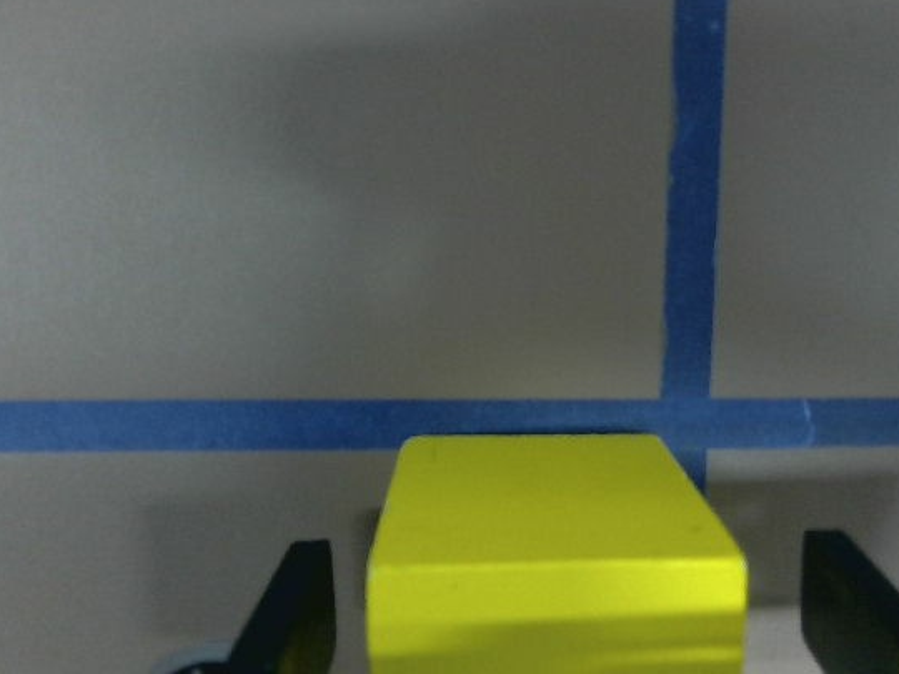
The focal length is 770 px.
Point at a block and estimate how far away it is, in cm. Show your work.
Location: (533, 553)
Endpoints: (372, 554), (741, 554)
Size in the image = 741 - 372 = 369 px
Actual size ≈ 4.9 cm
Depth = focal length · actual size / size in the image = 770 · 4.9 / 369 = 10.2 cm
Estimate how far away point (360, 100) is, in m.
0.14
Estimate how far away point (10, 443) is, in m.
0.15
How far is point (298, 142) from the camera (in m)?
0.14
